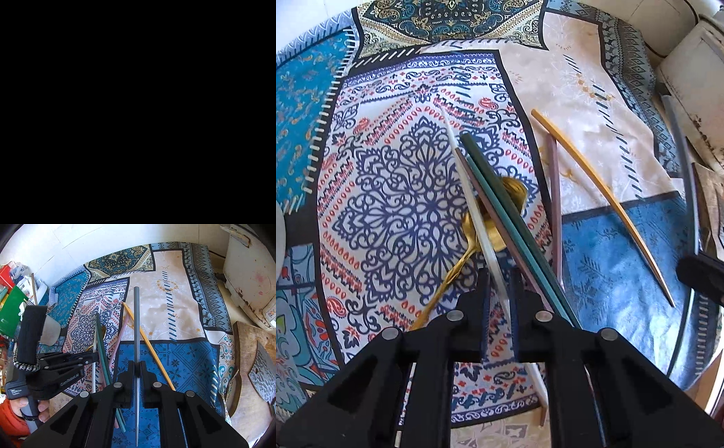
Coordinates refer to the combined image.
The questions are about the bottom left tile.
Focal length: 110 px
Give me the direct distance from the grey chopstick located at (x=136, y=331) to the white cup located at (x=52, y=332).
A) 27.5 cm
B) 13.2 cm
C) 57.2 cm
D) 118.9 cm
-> A
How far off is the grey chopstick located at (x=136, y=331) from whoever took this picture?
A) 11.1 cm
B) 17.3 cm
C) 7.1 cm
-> A
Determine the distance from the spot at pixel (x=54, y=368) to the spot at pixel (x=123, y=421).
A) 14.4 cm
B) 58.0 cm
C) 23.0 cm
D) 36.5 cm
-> A
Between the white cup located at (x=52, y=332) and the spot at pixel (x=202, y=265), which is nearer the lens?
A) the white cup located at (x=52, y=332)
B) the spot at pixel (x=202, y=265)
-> B
